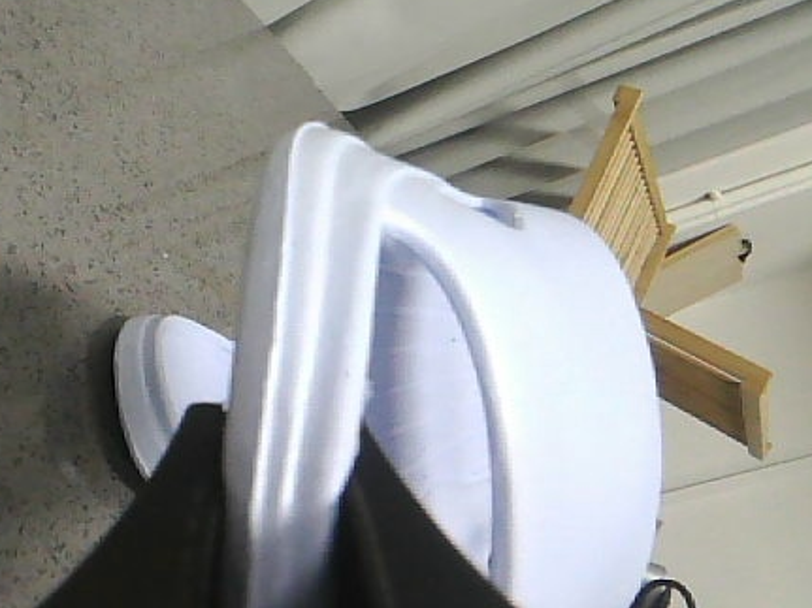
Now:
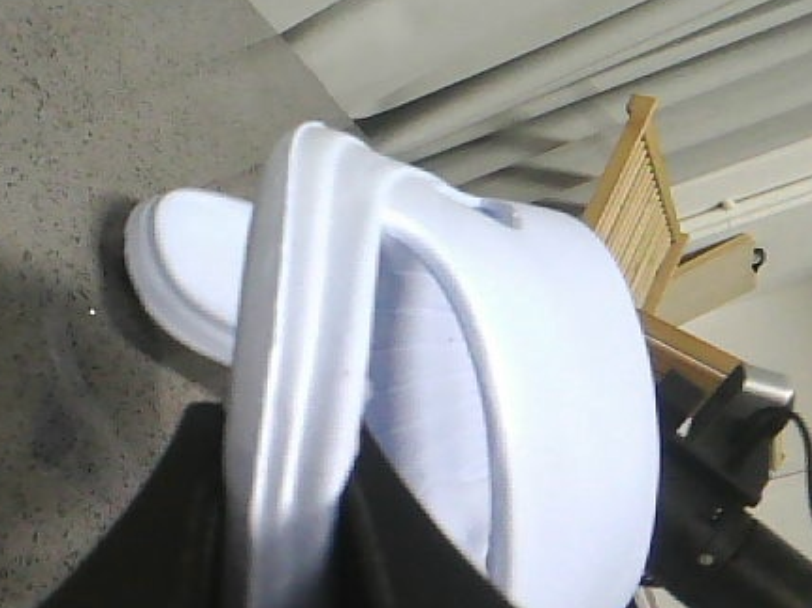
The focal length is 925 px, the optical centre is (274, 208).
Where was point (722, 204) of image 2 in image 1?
[709, 195]
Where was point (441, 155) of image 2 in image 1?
[429, 147]
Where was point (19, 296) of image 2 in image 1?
[4, 289]
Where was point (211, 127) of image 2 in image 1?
[198, 119]
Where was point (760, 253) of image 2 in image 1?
[746, 243]
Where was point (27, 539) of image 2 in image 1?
[12, 532]
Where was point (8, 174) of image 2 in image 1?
out of view
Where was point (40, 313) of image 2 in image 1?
[25, 306]
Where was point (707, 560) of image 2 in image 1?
moved
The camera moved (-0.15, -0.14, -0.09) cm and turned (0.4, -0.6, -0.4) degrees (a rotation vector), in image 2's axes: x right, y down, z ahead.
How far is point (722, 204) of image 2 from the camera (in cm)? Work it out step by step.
In image 1: (709, 195)
Lens distortion: small
Corrected for the turn = (709, 195) rotated by (-0.4, 0.6, 0.4) degrees = (721, 204)
Disparity in x = 721 − 722 = -1 px, too small to triangulate
Depth ≈ 133.8 cm
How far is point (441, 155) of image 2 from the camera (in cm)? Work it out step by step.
In image 1: (429, 147)
Lens distortion: small
Corrected for the turn = (429, 147) rotated by (-0.4, 0.6, 0.4) degrees = (439, 154)
Disparity in x = 439 − 441 = -2 px, too small to triangulate
Depth ≈ 114.5 cm
